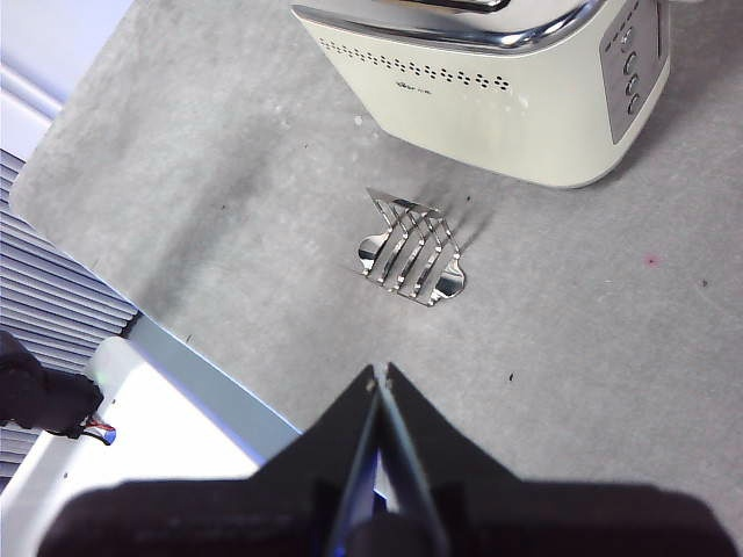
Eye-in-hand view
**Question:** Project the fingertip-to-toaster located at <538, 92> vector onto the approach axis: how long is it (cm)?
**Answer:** 22.9 centimeters

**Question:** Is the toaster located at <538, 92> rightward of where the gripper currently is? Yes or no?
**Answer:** yes

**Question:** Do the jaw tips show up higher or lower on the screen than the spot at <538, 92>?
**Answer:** lower

